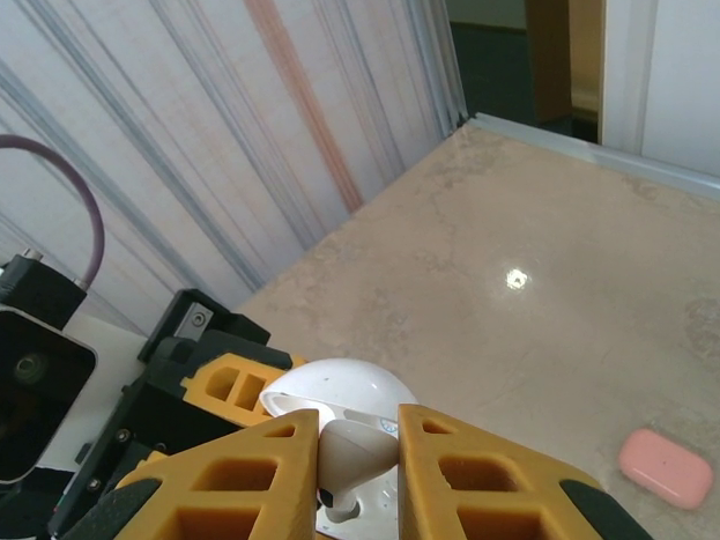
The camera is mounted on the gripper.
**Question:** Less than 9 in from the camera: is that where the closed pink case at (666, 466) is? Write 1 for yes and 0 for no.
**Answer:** 0

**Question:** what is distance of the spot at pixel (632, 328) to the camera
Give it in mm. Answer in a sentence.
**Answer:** Looking through the camera, the spot at pixel (632, 328) is about 465 mm away.

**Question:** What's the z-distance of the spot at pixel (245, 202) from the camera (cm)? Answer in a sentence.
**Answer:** In camera coordinates, the spot at pixel (245, 202) has a depth of 70.0 cm.

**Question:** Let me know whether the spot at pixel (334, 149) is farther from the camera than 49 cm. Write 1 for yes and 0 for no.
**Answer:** 1

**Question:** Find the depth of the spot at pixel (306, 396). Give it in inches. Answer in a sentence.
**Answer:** The spot at pixel (306, 396) is at a depth of 4.4 in.

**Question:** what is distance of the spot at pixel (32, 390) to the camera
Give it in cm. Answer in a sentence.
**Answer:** In this image, the depth of the spot at pixel (32, 390) is roughly 12.7 cm.

